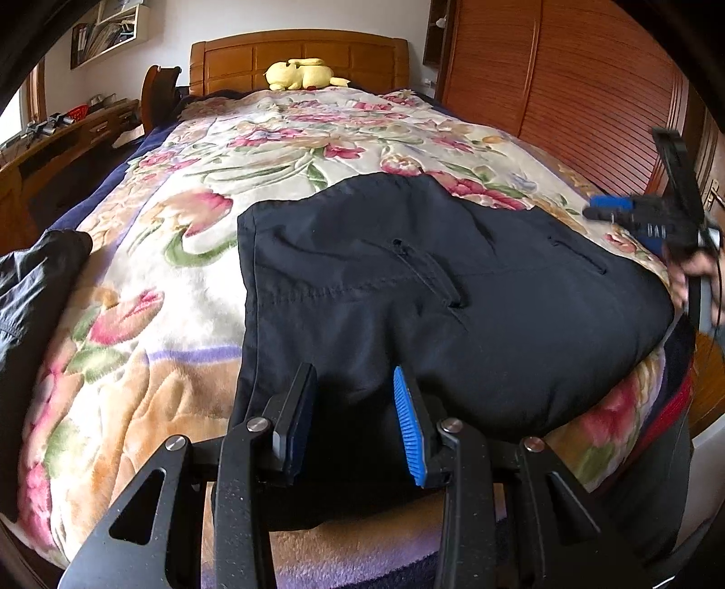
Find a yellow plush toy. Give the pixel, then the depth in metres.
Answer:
(302,73), 1.117 metres

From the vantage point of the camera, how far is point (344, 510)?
0.104m

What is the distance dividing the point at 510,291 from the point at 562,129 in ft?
3.523

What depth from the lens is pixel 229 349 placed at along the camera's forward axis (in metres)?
0.182

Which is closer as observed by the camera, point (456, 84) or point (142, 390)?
point (142, 390)

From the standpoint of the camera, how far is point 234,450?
63 millimetres

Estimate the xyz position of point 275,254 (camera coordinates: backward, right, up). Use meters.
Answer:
(-0.209, -0.062, 0.039)

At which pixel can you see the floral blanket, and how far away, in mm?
(281, 150), 513 mm

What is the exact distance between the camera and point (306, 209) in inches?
10.10

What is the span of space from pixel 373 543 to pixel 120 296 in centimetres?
29.9

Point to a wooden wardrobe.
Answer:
[567, 82]

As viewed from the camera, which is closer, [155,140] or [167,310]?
[167,310]

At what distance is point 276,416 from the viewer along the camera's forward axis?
82 millimetres

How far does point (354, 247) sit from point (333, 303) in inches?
2.56

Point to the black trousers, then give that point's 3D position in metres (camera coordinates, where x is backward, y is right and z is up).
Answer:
(435,290), at (-0.186, 0.054, 0.010)

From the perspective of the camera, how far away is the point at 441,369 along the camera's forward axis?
14.5 cm

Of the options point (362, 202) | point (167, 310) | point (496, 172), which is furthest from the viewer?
point (496, 172)

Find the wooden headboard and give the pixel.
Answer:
(363, 52)

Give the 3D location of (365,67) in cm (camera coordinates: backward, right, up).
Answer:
(-134.2, 6.4, 154.2)

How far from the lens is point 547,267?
0.711ft

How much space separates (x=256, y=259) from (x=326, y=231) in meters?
0.064

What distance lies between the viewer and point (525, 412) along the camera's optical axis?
127 millimetres
